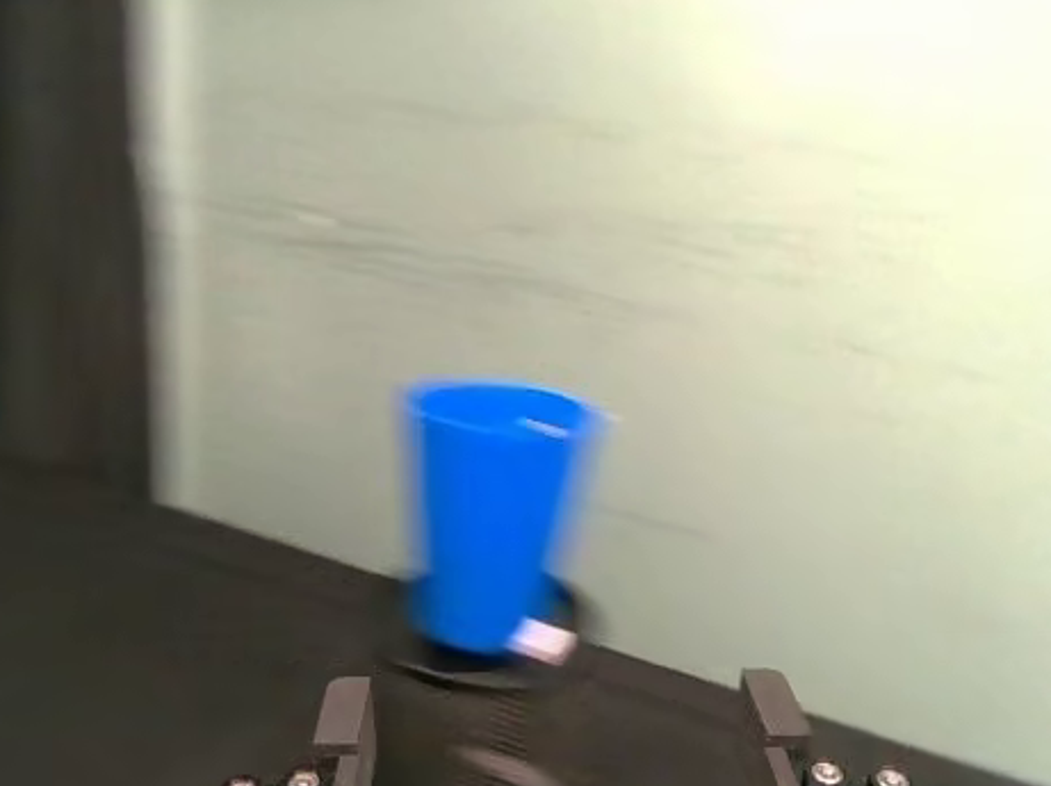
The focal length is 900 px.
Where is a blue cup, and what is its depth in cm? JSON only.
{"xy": [498, 449], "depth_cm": 26.8}
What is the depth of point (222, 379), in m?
0.997
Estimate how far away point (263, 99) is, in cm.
88.5
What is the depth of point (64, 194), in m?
0.875
